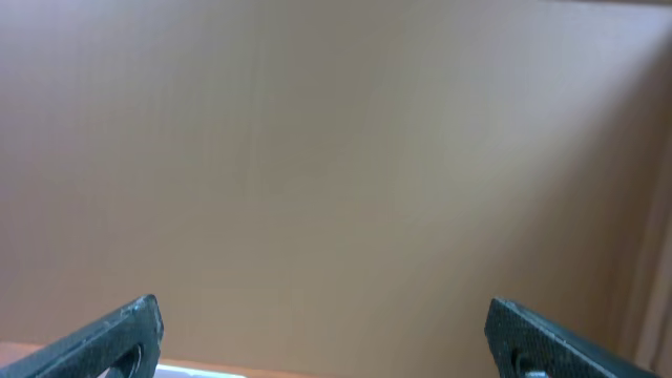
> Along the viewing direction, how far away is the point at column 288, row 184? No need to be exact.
0.63 metres
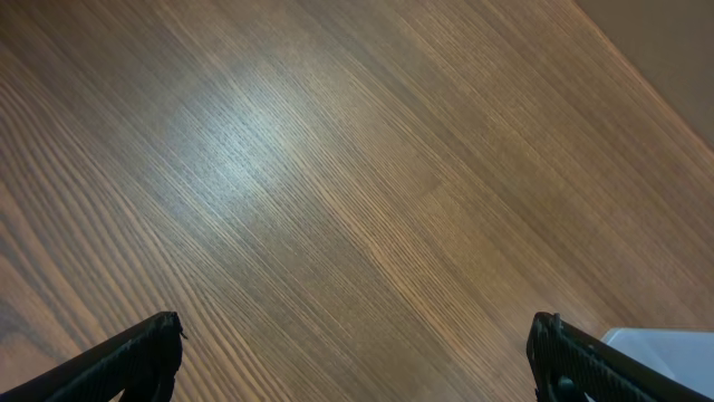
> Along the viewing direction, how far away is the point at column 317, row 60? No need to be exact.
0.35 metres
